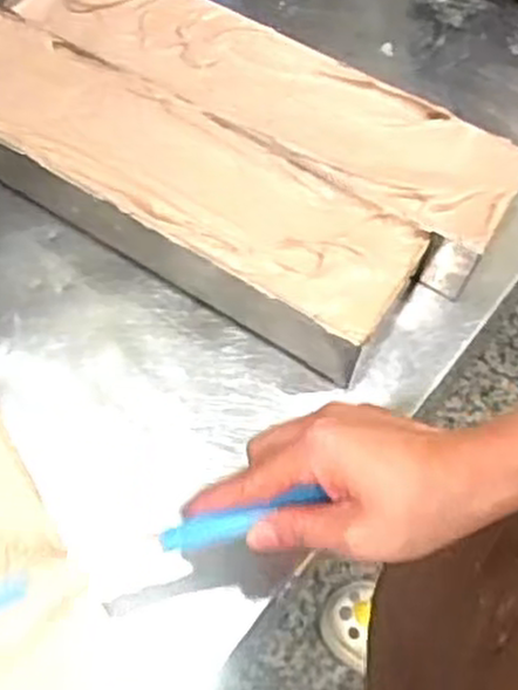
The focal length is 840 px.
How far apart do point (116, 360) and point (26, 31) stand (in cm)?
26.0

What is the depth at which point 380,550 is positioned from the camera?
0.395 metres

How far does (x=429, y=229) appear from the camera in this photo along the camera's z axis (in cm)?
54.9

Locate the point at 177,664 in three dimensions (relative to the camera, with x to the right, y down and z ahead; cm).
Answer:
(-4.6, 17.6, 49.8)

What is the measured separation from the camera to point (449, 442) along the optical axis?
398mm

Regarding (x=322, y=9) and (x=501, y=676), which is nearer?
(x=501, y=676)

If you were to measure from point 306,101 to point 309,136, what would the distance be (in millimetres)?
33

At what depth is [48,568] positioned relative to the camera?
1.380 feet

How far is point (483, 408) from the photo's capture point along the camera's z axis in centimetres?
142.7

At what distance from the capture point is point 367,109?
0.596 meters

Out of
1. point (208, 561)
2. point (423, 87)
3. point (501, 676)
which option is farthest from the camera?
point (423, 87)

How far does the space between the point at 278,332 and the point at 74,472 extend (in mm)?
156

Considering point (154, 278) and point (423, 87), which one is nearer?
point (154, 278)

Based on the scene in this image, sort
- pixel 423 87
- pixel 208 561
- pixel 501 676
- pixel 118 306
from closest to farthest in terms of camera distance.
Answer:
pixel 501 676 < pixel 208 561 < pixel 118 306 < pixel 423 87

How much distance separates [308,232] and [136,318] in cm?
13.2

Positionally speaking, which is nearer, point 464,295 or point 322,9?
point 464,295

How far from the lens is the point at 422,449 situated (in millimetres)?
396

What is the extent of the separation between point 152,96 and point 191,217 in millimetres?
107

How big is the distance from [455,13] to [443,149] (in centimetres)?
22.5

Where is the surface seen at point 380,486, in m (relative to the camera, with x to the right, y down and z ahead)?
(0.055, 0.063, 0.394)

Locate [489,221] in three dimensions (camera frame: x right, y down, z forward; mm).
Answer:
(153, -82, 554)

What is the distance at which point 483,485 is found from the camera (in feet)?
1.270

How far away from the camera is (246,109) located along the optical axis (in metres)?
0.598
